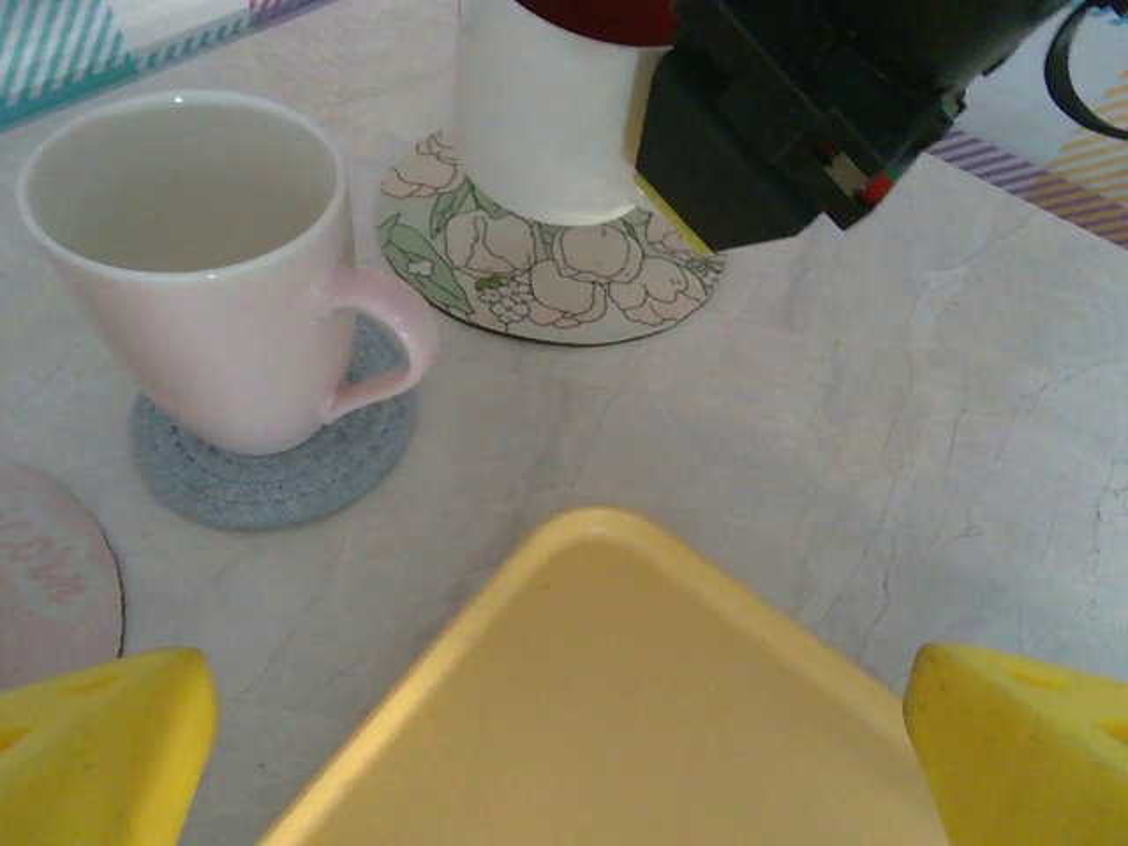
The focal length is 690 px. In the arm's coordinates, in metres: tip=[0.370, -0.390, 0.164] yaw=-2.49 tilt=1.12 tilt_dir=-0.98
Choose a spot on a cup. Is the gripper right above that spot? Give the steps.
Cup: at (189, 212)
Spot straight below the gripper: (499, 830)
Error right in the image ≈ -0.112 m
Error up in the image ≈ 0.160 m
Image right, in the arm's axes = (cos(yaw), sin(yaw)) = (cos(-2.49), sin(-2.49)) = (-0.795, -0.606)
Image up, in the arm's axes = (-sin(yaw), cos(yaw)) = (0.606, -0.795)
Move = error right * image right + error up * image up = -0.112 * (-0.795, -0.606) + 0.160 * (0.606, -0.795) = (0.186, -0.059) m
Goal = tip + move = (0.370, -0.390) + (0.186, -0.059) = (0.556, -0.449) m
Length of the move = sqrt(0.186^2 + (-0.059)^2) = 0.195 m
Lined up (within 0.02 m)? 0.195 >= 0.02, so no
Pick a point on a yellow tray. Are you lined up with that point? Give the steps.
Yellow tray: at (617, 697)
Spot straight below the gripper: (499, 830)
Error right in the image ≈ 0.036 m
Error up in the image ≈ 0.038 m
Image right, in the arm's axes = (cos(yaw), sin(yaw)) = (cos(-2.49), sin(-2.49)) = (-0.795, -0.606)
Image up, in the arm's axes = (-sin(yaw), cos(yaw)) = (0.606, -0.795)
Move = error right * image right + error up * image up = 0.036 * (-0.795, -0.606) + 0.038 * (0.606, -0.795) = (-0.006, -0.052) m
Goal = tip + move = (0.370, -0.390) + (-0.006, -0.052) = (0.364, -0.442) m
Length of the move = sqrt((-0.006)^2 + (-0.052)^2) = 0.052 m
Lined up (within 0.02 m)? 0.052 >= 0.02, so no
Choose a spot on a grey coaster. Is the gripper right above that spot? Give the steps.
Grey coaster: at (217, 489)
Spot straight below the gripper: (499, 830)
Error right in the image ≈ -0.106 m
Error up in the image ≈ 0.103 m
Image right, in the arm's axes = (cos(yaw), sin(yaw)) = (cos(-2.49), sin(-2.49)) = (-0.795, -0.606)
Image up, in the arm's axes = (-sin(yaw), cos(yaw)) = (0.606, -0.795)
Move = error right * image right + error up * image up = -0.106 * (-0.795, -0.606) + 0.103 * (0.606, -0.795) = (0.147, -0.018) m
Goal = tip + move = (0.370, -0.390) + (0.147, -0.018) = (0.517, -0.408) m
Length of the move = sqrt(0.147^2 + (-0.018)^2) = 0.148 m
Lined up (within 0.02 m)? 0.148 >= 0.02, so no
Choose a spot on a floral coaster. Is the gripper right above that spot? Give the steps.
Floral coaster: at (621, 281)
Spot straight below the gripper: (499, 830)
Error right in the image ≈ 0.048 m
Error up in the image ≈ 0.231 m
Image right, in the arm's axes = (cos(yaw), sin(yaw)) = (cos(-2.49), sin(-2.49)) = (-0.795, -0.606)
Image up, in the arm's axes = (-sin(yaw), cos(yaw)) = (0.606, -0.795)
Move = error right * image right + error up * image up = 0.048 * (-0.795, -0.606) + 0.231 * (0.606, -0.795) = (0.102, -0.213) m
Goal = tip + move = (0.370, -0.390) + (0.102, -0.213) = (0.472, -0.603) m
Length of the move = sqrt(0.102^2 + (-0.213)^2) = 0.236 m
Lined up (within 0.02 m)? 0.236 >= 0.02, so no
